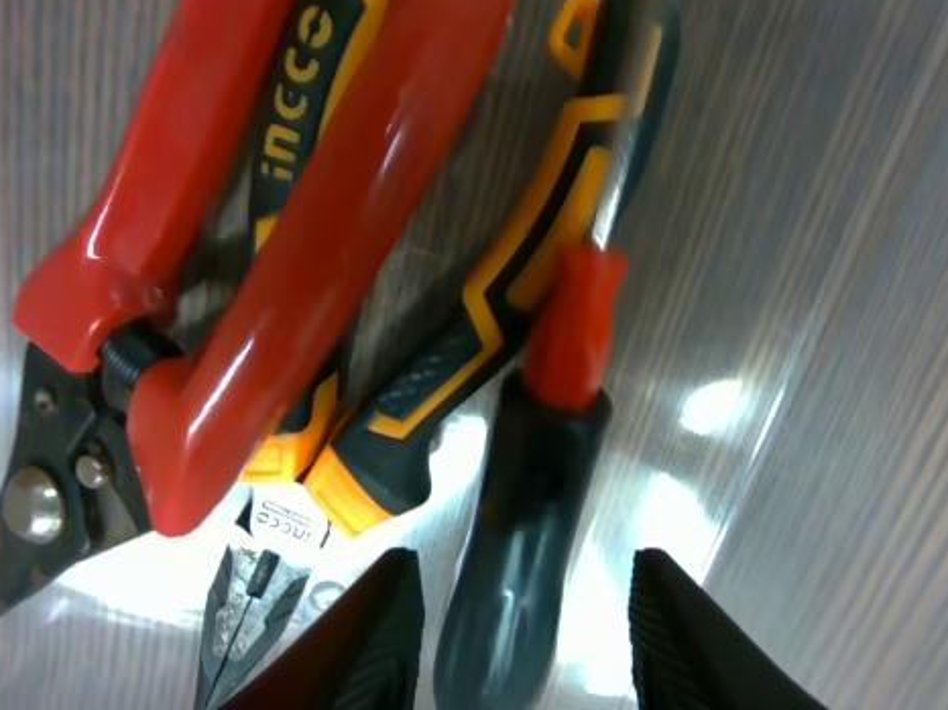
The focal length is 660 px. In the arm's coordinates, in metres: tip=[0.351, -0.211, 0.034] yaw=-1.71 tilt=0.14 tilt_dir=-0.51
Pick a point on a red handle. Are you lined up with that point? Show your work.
Red handle: pixel (212, 397)
Spot straight below the gripper: (523, 528)
Gap right in the picture ≈ -0.045 m
Gap up in the picture ≈ 0.025 m
Picture right, in the arm's axes = (cos(yaw), sin(yaw)) = (cos(-1.71), sin(-1.71)) = (-0.139, -0.990)
Picture up, in the arm's axes = (-sin(yaw), cos(yaw)) = (0.990, -0.139)
Move = gap right × picture right + gap up × picture up = -0.045 × (-0.139, -0.990) + 0.025 × (0.990, -0.139) = (0.031, 0.041) m
Target = tip + move = (0.351, -0.211) + (0.031, 0.041) = (0.382, -0.170) m
Distance to move = √(0.031² + 0.041²) = 0.051 m
Lined up (within 0.02 m)? 0.051 ≥ 0.02, so no
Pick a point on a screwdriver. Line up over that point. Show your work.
Screwdriver: pixel (556, 405)
Spot straight below the gripper: (523, 528)
Gap right in the picture ≈ 0.005 m
Gap up in the picture ≈ 0.021 m
Picture right, in the arm's axes = (cos(yaw), sin(yaw)) = (cos(-1.71), sin(-1.71)) = (-0.139, -0.990)
Picture up, in the arm's axes = (-sin(yaw), cos(yaw)) = (0.990, -0.139)
Move = gap right × picture right + gap up × picture up = 0.005 × (-0.139, -0.990) + 0.021 × (0.990, -0.139) = (0.020, -0.008) m
Target = tip + move = (0.351, -0.211) + (0.020, -0.008) = (0.371, -0.219) m
Distance to move = √(0.020² + (-0.008)²) = 0.022 m
Lined up to begin with (within 0.02 m)? 0.022 ≥ 0.02, so no
